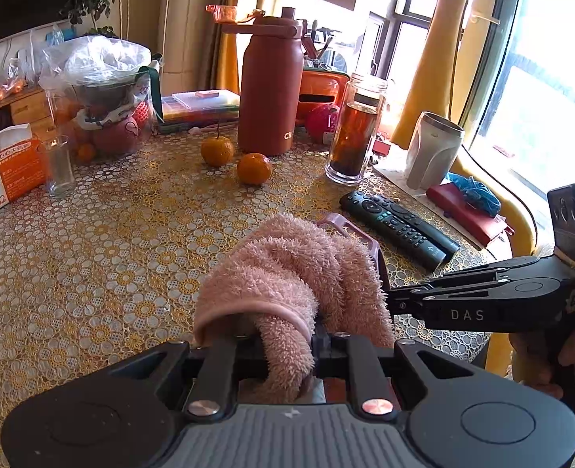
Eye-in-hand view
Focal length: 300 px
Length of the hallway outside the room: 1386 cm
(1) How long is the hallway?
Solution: 1386 cm
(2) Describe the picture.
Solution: A black gripper is at a pink fluffy cloth on a speckled table cluttered with fruit, a red flask, a glass jar and remotes, near a bright window.
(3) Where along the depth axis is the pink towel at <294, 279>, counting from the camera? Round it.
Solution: approx. 0.13 m
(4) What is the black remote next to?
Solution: The pink fluffy cloth
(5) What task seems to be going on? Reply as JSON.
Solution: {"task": "handling a pink fluffy cloth on a table with a gripper"}
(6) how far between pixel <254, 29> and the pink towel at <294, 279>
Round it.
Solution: approx. 0.41 m
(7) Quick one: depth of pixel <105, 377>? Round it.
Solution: approx. 0.06 m
